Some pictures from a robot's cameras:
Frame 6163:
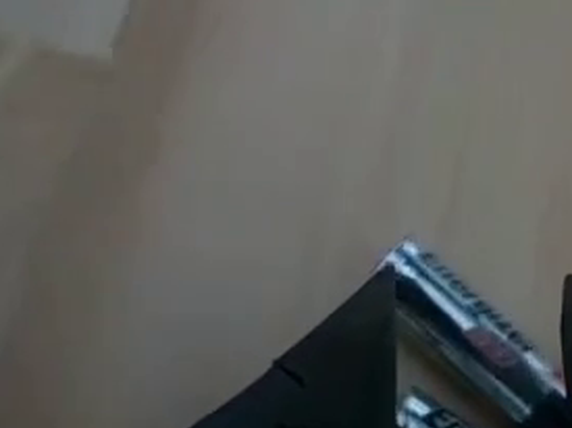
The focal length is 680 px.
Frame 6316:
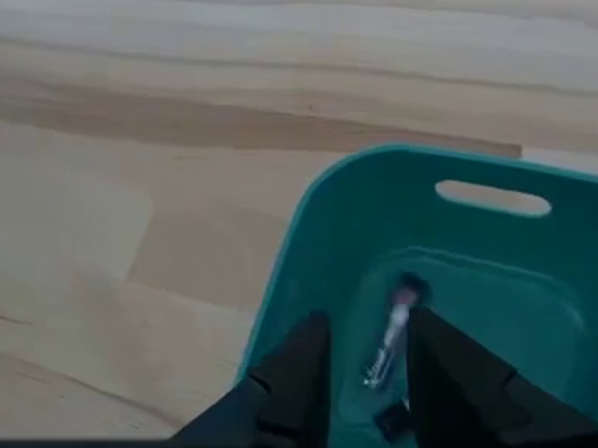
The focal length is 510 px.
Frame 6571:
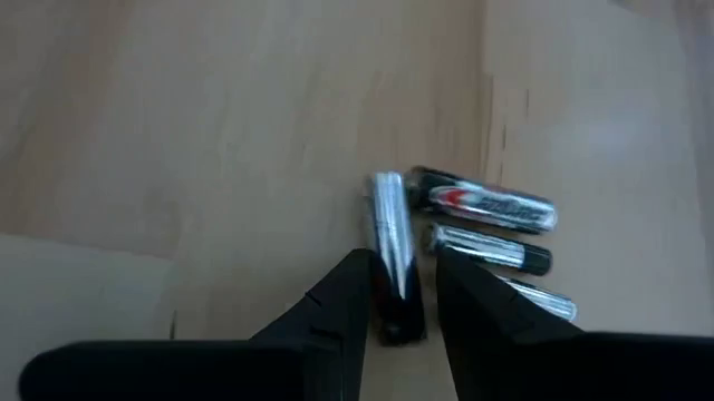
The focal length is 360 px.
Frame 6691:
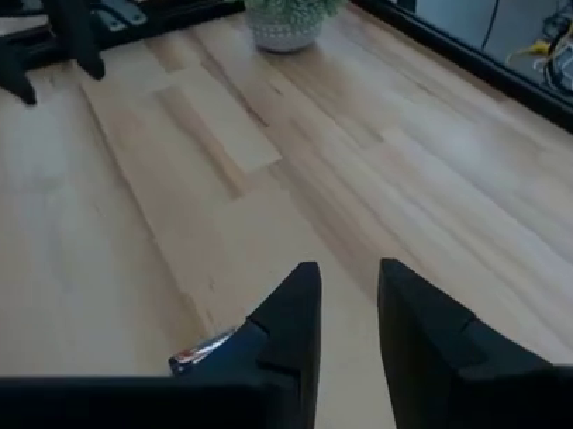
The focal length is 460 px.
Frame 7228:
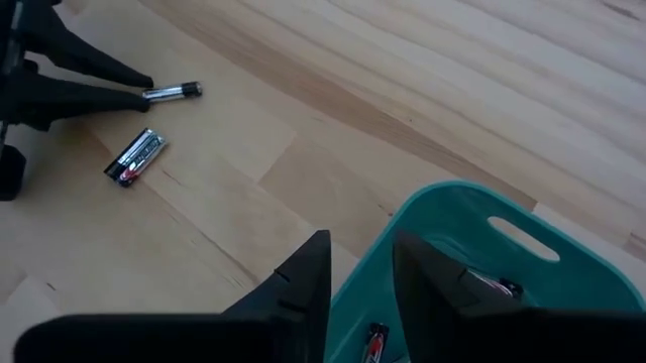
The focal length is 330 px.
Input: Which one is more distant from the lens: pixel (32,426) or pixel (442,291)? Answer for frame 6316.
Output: Pixel (32,426) is further.
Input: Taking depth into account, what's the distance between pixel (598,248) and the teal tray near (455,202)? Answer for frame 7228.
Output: Somewhere around 3.9 inches.
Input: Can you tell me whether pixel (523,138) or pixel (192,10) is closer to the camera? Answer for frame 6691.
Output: Pixel (523,138).
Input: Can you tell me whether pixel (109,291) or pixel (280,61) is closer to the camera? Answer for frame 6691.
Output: Pixel (109,291) is the nearer one.
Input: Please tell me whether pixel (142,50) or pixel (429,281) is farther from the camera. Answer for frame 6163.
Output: I think pixel (142,50).
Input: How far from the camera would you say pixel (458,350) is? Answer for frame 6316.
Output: About 3.1 inches.
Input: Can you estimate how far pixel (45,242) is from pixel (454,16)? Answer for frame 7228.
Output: About 13.3 inches, straight-line.
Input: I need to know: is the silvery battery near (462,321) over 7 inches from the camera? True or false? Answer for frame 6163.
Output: False
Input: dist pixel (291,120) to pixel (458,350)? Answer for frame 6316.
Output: Somewhere around 6.7 inches.
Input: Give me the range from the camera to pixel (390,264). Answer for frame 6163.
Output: It's about 4.9 inches away.
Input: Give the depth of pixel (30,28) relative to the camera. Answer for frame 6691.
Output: I'd estimate 23.0 inches.
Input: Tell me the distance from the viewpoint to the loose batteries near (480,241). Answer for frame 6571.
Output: The loose batteries near (480,241) sits about 4.5 inches away.
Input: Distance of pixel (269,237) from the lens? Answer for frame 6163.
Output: 5.1 inches, roughly.
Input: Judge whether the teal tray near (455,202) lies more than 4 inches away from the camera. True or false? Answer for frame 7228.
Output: True
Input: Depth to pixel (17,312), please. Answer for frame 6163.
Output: 4.8 inches.
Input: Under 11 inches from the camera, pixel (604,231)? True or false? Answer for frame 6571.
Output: True
